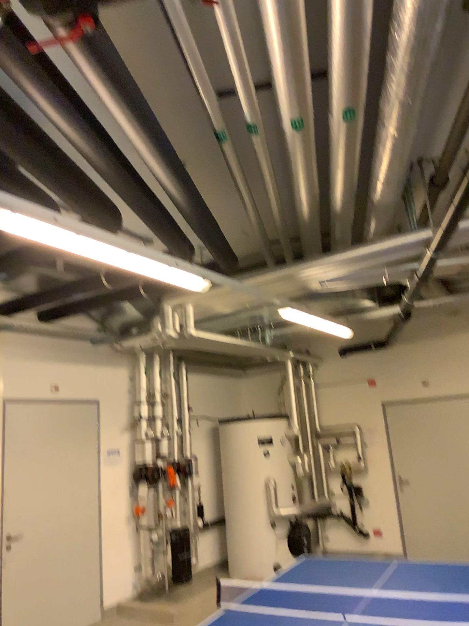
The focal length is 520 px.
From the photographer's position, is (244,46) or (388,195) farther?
(388,195)

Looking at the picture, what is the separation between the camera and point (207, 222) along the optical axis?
3365mm

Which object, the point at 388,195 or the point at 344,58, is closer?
the point at 344,58

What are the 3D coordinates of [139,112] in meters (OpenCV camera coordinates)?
(-0.36, -0.75, 2.01)

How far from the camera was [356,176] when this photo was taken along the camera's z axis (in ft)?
11.9

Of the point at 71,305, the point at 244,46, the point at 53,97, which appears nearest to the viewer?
the point at 53,97

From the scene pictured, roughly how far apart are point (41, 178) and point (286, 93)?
1.26m

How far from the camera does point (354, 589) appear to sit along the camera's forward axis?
10.1ft

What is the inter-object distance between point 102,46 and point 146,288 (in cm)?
273

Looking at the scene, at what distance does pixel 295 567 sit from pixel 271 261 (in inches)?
96.1

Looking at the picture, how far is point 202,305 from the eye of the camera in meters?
4.97

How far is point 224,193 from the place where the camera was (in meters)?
4.04

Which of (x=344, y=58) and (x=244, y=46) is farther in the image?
(x=244, y=46)

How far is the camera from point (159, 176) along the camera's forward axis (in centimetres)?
271

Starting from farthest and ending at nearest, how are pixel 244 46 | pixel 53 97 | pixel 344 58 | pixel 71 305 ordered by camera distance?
pixel 71 305 → pixel 244 46 → pixel 344 58 → pixel 53 97

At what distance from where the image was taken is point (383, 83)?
2.58 metres

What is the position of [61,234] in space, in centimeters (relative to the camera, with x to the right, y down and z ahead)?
(-83, -35, 252)

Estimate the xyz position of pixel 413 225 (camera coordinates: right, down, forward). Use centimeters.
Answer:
(134, -61, 390)

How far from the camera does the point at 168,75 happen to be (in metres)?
2.73

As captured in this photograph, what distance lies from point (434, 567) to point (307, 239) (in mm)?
2575

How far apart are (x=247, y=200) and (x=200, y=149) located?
50 cm

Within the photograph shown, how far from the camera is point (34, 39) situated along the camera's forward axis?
1841mm

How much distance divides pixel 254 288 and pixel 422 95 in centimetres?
226
